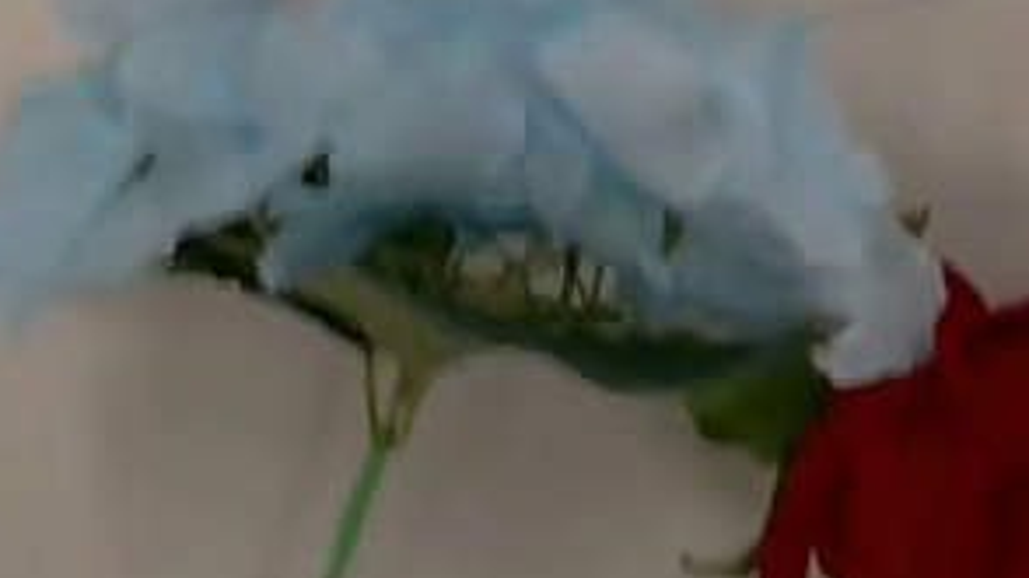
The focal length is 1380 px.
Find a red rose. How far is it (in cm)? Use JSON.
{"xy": [999, 499], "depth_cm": 21.6}
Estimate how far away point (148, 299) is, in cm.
35.5
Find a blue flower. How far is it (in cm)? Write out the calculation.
Pixel: (505, 64)
Endpoints: (28, 88), (866, 150)
Apparent size = √((866 − 28)² + (150 − 88)²) = 840 px
True size ≈ 14.6 cm
Depth = focal length × true size / apparent size = 1380 × 14.6 / 840 = 24.0 cm
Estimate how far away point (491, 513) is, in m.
0.318
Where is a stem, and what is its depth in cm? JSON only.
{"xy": [393, 429], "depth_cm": 32.2}
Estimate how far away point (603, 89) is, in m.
0.215
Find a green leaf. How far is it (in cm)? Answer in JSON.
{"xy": [761, 408], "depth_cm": 25.8}
